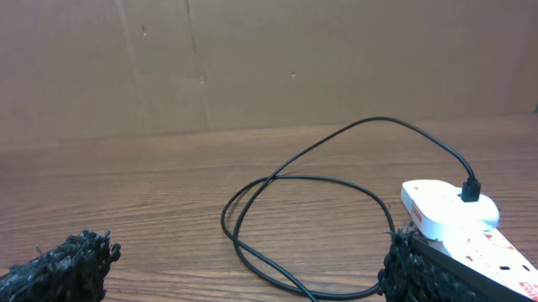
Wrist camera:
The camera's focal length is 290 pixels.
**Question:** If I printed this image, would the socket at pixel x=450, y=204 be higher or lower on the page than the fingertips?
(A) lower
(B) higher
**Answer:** B

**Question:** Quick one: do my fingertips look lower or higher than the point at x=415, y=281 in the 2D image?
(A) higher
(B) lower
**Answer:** A

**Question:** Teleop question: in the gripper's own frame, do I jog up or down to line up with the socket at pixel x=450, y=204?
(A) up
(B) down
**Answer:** B

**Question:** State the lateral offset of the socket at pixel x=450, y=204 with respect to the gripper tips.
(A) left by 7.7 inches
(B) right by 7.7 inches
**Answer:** B

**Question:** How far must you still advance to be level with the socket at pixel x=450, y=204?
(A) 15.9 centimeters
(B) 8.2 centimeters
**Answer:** A

